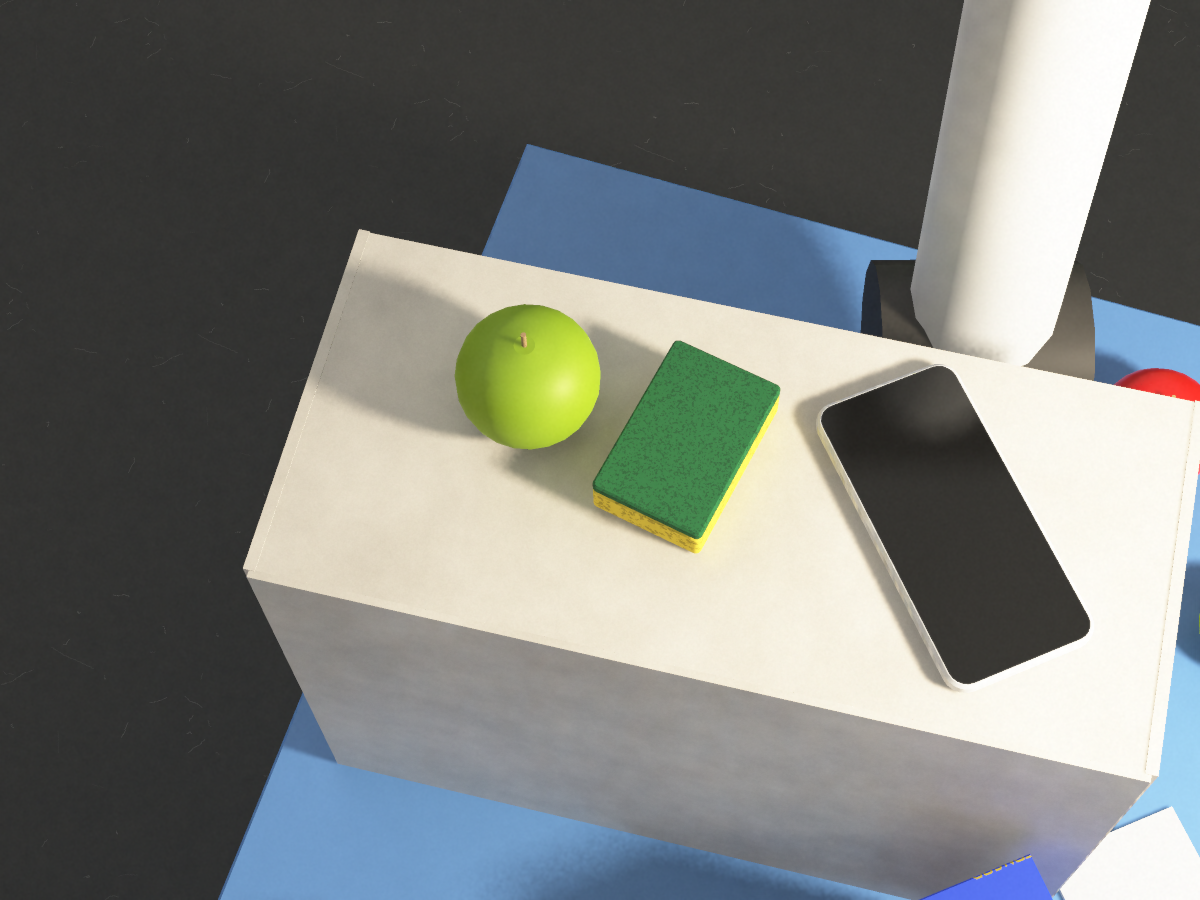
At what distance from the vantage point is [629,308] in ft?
3.27

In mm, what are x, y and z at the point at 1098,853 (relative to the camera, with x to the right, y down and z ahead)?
(298, 241, 1190)

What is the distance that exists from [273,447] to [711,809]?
1.10m

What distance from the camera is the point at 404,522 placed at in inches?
37.36

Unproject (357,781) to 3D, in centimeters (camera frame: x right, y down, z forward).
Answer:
(-14.8, 20.3, 122.0)

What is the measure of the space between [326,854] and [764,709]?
1.260 ft

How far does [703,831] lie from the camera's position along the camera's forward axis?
3.799ft

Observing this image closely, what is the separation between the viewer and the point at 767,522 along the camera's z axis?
0.95 meters

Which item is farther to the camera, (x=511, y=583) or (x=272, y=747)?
(x=272, y=747)

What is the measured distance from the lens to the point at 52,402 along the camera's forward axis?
2143mm

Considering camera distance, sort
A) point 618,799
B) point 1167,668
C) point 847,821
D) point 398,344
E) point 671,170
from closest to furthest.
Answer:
point 1167,668
point 398,344
point 847,821
point 618,799
point 671,170

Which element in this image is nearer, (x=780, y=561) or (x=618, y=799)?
(x=780, y=561)

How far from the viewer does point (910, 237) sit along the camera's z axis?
7.257ft

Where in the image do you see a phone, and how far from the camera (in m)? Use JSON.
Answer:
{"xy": [953, 528], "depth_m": 0.934}

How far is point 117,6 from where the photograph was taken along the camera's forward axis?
93.05 inches

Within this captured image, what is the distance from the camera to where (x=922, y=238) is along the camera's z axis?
3.462 feet

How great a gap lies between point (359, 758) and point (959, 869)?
0.36 m

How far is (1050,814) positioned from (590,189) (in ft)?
1.98
